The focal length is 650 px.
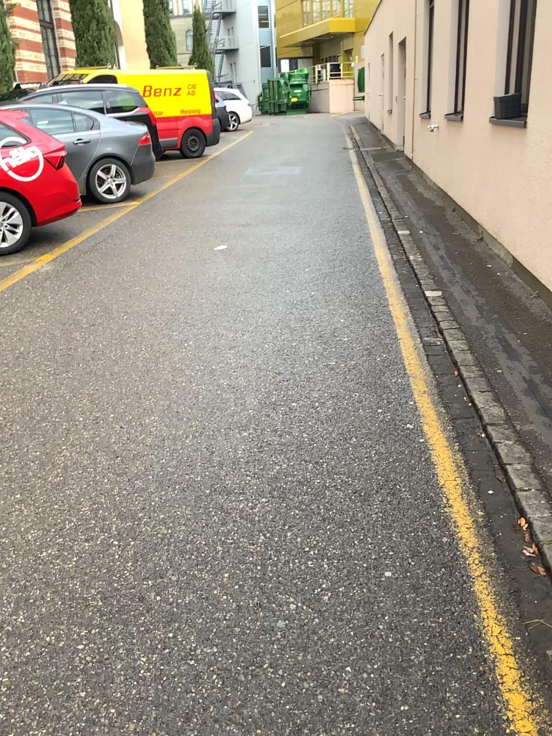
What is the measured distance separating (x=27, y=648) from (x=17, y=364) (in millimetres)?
2317

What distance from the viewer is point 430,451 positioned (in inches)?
114

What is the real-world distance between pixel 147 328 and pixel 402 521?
2528mm

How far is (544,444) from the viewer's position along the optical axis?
2790 mm

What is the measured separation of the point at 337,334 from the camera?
14.0ft

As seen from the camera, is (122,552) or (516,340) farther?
(516,340)

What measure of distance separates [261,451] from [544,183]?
2889mm

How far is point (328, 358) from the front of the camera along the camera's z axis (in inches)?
153

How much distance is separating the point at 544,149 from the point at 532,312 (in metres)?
1.10

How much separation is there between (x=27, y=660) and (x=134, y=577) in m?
0.42

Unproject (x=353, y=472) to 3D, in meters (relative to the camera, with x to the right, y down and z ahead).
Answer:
(0.33, 0.44, 2.77)

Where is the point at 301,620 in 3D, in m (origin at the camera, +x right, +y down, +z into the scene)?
(0.08, 0.77, 2.00)

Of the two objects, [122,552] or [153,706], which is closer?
[153,706]

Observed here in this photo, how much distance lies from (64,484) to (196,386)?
40.5 inches

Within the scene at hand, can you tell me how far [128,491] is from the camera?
2.67 meters

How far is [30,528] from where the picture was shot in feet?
8.08

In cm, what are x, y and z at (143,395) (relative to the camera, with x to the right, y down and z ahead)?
(-70, 15, 348)

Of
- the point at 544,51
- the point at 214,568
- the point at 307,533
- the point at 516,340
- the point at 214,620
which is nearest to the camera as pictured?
the point at 214,620

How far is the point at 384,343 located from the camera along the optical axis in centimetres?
414

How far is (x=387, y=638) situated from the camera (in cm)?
193

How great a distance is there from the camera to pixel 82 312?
475 cm

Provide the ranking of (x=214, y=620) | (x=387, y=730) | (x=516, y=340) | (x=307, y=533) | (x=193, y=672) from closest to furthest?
(x=387, y=730) → (x=193, y=672) → (x=214, y=620) → (x=307, y=533) → (x=516, y=340)

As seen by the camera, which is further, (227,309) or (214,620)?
(227,309)
